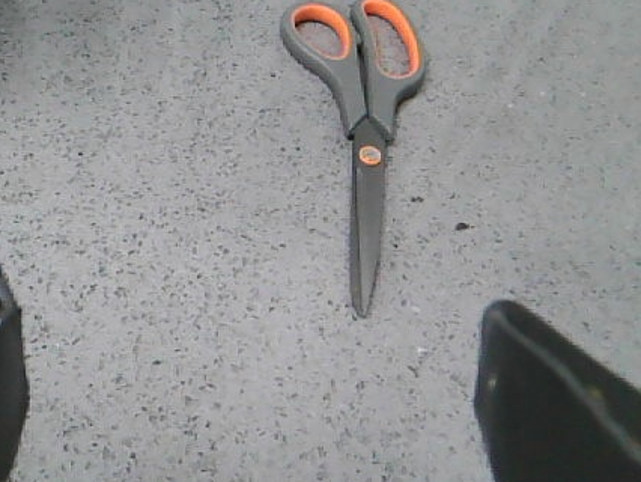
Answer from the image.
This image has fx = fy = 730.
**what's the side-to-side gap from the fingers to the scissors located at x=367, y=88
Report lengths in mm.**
right: 56 mm

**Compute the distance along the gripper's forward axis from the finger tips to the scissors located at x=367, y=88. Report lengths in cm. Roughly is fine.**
about 26 cm

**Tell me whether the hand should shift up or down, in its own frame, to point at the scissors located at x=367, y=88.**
down

